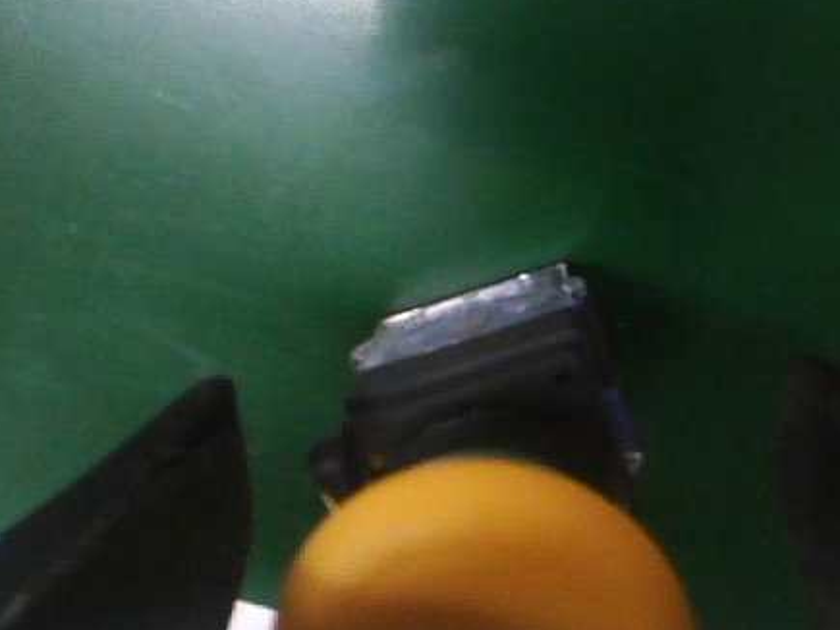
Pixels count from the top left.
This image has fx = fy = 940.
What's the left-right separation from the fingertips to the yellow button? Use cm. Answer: 0.6cm to the left or so.
